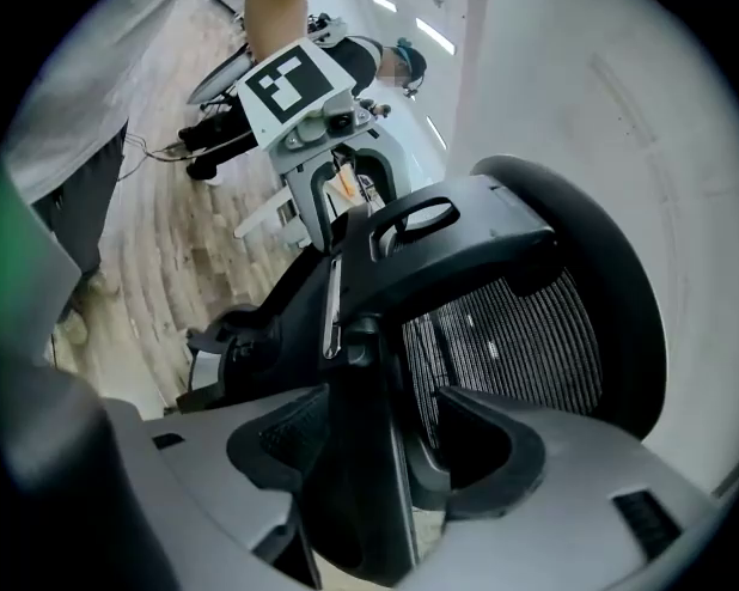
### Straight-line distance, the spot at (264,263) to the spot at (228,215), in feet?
2.2

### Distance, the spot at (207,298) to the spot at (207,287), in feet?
0.3

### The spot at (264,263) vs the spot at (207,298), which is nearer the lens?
spot at (207,298)

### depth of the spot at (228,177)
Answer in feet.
5.5

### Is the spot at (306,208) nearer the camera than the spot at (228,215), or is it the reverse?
spot at (306,208)

